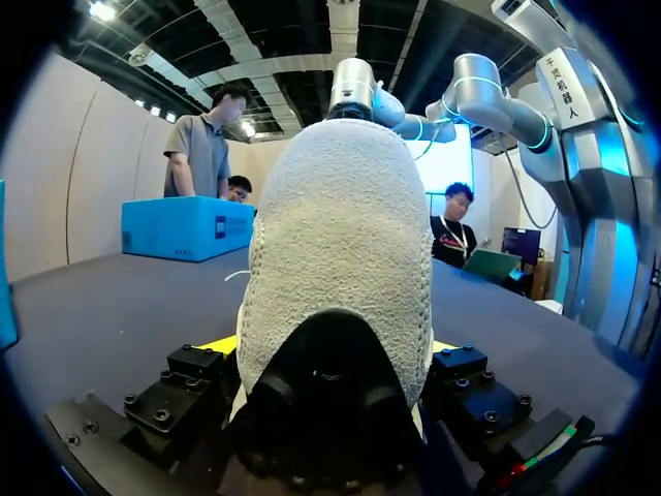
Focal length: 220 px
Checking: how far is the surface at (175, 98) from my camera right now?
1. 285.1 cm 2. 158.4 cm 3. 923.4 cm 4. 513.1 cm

1

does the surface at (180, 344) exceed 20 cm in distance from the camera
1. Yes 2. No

2

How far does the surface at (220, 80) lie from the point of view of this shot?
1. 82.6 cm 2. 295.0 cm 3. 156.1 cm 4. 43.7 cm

2

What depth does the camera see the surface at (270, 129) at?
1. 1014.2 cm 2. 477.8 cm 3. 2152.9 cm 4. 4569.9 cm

2

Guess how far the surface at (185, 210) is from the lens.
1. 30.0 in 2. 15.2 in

2

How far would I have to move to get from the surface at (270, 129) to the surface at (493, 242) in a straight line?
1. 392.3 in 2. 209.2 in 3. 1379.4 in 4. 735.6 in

2

